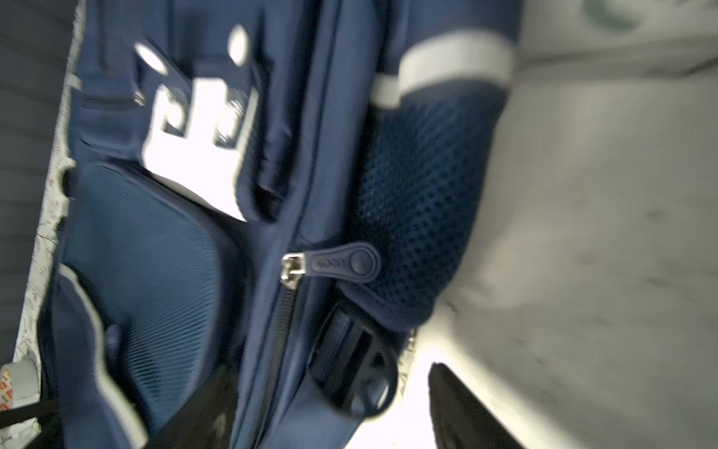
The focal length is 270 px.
How far is the point at (200, 263) from the point at (610, 252) in cm?
Answer:
16.6
The point at (35, 61) or the point at (200, 263): which one is farther away from the camera?
Answer:
point at (35, 61)
The point at (560, 402) — depth in cm?
Answer:
11.0
Please estimate how far the point at (99, 115) lies from the point at (560, 402). (Unit: cm)
Answer:
32.7
